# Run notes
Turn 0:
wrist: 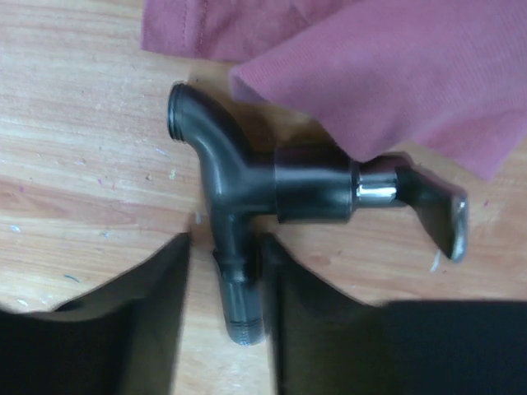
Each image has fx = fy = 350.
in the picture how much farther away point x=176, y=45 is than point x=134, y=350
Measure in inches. Approximately 1.7 inches
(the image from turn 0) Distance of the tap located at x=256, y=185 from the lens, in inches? Approximately 4.6 inches
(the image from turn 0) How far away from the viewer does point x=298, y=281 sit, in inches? Approximately 3.6 inches
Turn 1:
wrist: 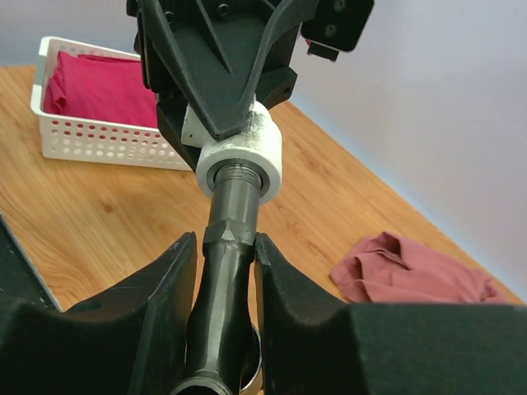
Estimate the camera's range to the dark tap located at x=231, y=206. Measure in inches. Approximately 5.3 inches
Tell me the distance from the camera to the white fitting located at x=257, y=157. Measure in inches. Approximately 5.7 inches
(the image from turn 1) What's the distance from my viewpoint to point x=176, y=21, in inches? Approximately 6.6 inches
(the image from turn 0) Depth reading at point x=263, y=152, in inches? Approximately 4.7 inches
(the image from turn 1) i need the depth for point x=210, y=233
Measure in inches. Approximately 5.0 inches
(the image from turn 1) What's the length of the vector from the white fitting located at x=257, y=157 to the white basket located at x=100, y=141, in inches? Approximately 16.1 inches
